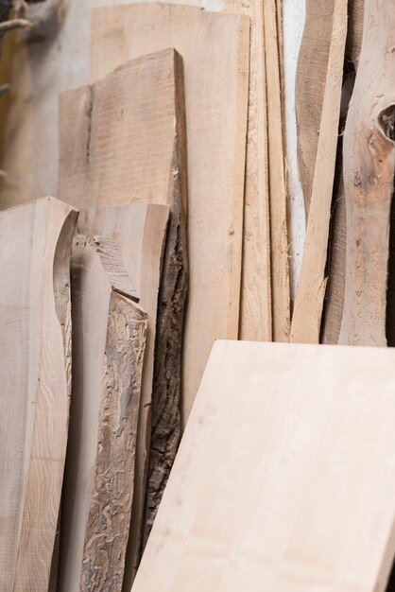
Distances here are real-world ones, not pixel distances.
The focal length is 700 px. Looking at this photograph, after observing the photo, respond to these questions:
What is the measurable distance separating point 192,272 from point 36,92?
1.02 meters

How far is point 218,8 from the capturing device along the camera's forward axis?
1.60 meters

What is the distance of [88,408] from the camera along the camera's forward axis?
4.60ft

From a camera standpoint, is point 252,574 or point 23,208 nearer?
point 252,574

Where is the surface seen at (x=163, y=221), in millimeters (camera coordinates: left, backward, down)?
(71, -1478, -157)

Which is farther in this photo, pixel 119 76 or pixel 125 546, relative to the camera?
pixel 119 76

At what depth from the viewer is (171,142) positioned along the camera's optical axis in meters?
1.54

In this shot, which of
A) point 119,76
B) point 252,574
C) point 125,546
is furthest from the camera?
point 119,76

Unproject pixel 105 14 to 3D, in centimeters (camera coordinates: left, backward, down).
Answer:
(24, -182, -74)

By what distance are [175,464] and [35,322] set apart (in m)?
0.41

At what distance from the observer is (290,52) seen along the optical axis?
1463 millimetres

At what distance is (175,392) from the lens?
150 centimetres

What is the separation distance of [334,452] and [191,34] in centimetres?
104

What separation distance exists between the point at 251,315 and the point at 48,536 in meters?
0.58

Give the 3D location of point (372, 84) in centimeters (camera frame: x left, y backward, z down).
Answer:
(-30, -118, -36)

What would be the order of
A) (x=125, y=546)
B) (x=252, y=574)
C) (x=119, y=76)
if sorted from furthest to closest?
1. (x=119, y=76)
2. (x=125, y=546)
3. (x=252, y=574)

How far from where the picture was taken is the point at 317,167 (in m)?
1.32

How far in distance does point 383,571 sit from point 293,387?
0.31 meters

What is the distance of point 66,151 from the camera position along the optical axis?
72.3 inches

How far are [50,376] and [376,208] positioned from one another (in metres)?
0.68

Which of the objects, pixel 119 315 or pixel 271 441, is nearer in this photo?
pixel 271 441

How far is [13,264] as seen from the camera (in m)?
1.45

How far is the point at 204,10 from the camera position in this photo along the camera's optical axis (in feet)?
5.21
